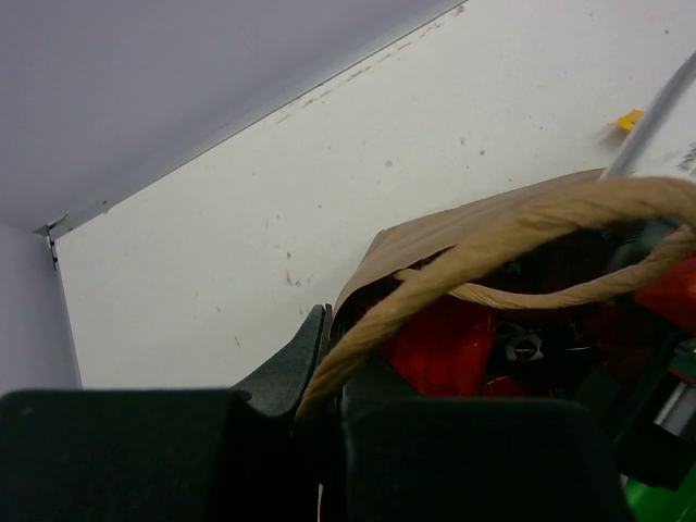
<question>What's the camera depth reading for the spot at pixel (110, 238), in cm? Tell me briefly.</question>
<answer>Depth: 58.3cm.</answer>
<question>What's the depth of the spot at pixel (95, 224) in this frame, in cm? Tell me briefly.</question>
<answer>About 59.8cm.</answer>
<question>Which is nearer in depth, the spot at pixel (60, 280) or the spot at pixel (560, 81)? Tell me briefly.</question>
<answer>The spot at pixel (560, 81) is closer.</answer>
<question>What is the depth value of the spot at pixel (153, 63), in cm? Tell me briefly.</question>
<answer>Somewhere near 49.0cm.</answer>
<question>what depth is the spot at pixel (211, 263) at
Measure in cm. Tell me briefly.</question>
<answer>53.2cm.</answer>
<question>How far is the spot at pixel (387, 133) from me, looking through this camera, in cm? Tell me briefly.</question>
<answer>52.6cm or so.</answer>
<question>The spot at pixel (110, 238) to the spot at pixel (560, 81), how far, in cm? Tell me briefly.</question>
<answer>Around 61.3cm.</answer>
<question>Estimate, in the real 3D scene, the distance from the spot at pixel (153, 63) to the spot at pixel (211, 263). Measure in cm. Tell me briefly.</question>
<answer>It comes to 24.4cm.</answer>
